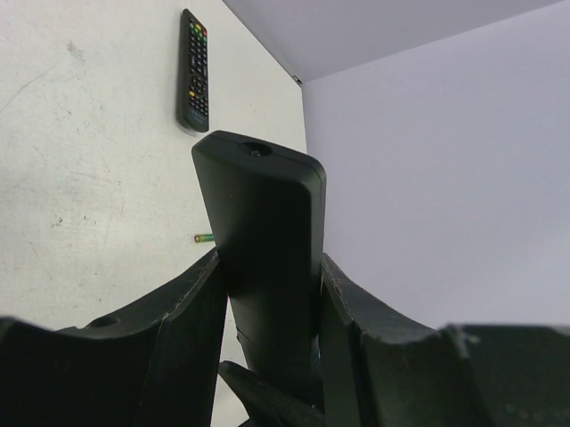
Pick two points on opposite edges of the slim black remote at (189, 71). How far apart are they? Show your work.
Physical size ~ 4.0 cm
Opposite edges: (179, 71), (207, 71)
Apparent size = 207 - 179 = 28 px
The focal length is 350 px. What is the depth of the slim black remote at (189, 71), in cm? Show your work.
Distance from the camera = focal length * physical size / apparent size = 350 * 4.0 / 28 = 50.0 cm
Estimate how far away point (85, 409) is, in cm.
4.8
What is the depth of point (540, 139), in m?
0.70
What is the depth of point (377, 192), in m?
0.83
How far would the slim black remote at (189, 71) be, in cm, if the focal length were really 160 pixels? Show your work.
Distance from the camera = focal length * physical size / apparent size = 160 * 4.0 / 28 = 22.9 cm
